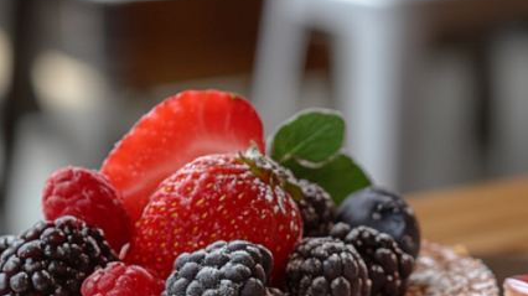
Q1. Need to know how long the blueberry @ 382,216 is before moving on. Give it in millimetres.
A1. ~15 mm

Q2. For a two-finger grasp, how wide is the strawberry @ 218,212 (millimetres)?
A2. ~29 mm

Q3. distance camera the blackberry @ 45,275
Give it in millimetres.
A3. ~316 mm

Q4. Please tell me the depth of the blueberry @ 382,216 as seen from the camera. Give it in millimetres.
A4. ~346 mm

